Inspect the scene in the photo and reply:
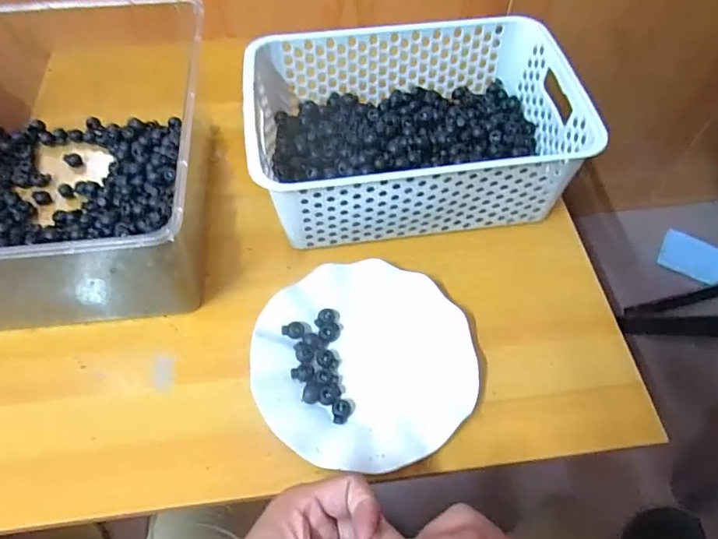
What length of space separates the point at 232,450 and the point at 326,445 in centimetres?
7.9

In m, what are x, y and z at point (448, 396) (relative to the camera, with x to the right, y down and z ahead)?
(0.073, 0.103, 0.423)

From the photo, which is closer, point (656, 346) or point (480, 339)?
point (480, 339)

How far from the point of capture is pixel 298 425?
1.350 ft

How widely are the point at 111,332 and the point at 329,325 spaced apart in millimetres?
196

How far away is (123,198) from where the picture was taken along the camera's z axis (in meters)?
0.530

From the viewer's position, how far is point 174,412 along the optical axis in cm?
43.3

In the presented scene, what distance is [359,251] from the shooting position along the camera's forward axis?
53.2 centimetres

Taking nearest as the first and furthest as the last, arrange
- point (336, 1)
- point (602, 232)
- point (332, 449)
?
point (332, 449)
point (336, 1)
point (602, 232)

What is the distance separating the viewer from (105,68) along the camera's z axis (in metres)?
0.660

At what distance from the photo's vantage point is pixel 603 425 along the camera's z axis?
0.417 m

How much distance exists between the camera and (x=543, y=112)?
54.0 centimetres

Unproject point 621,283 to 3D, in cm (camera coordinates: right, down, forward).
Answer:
(57.6, 3.0, 113.8)

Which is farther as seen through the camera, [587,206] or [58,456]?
[587,206]

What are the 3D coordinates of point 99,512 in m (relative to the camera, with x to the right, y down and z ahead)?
(-0.199, 0.186, 0.397)

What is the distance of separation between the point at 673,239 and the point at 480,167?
854mm

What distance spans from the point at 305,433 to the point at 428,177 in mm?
232

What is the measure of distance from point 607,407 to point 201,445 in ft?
1.099

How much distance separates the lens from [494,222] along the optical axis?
51.7 centimetres

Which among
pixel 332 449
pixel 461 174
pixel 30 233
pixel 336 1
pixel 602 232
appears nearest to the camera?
pixel 332 449

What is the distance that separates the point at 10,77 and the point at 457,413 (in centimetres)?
76.1

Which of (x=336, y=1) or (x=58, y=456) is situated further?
(x=336, y=1)

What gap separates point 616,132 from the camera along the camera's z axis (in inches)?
40.86
